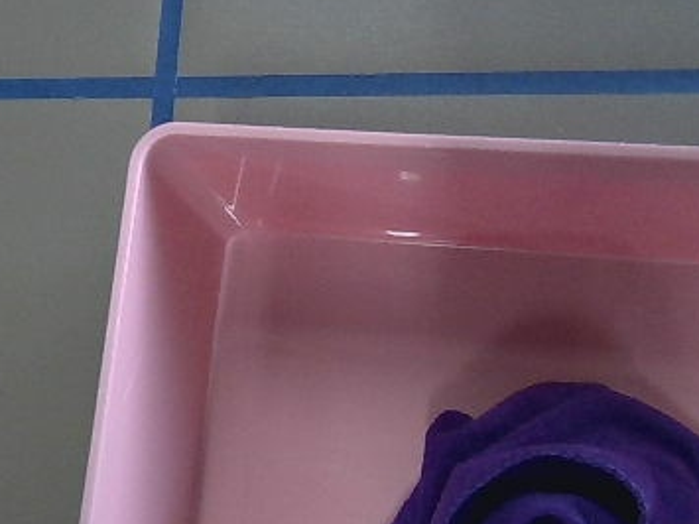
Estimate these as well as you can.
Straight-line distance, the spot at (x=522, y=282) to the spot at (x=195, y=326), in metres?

I'd say 0.131 m.

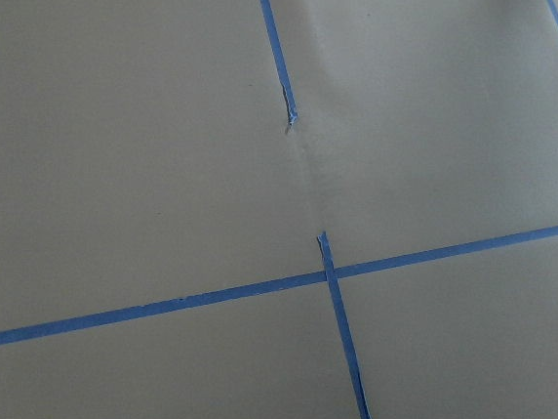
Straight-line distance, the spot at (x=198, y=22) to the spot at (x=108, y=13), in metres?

I'd say 0.086 m.

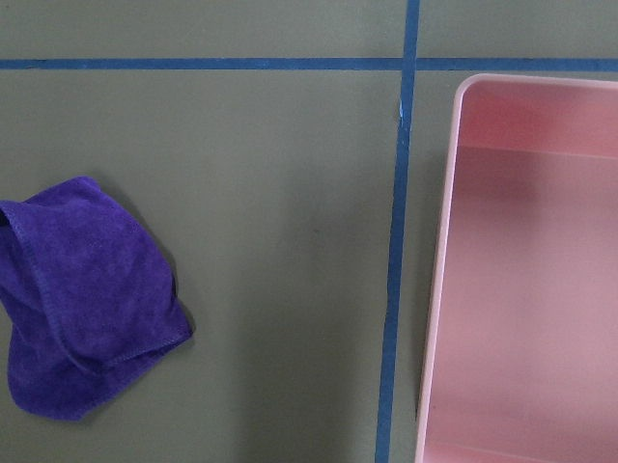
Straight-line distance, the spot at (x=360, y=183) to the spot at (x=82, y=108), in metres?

I'd say 0.262 m.

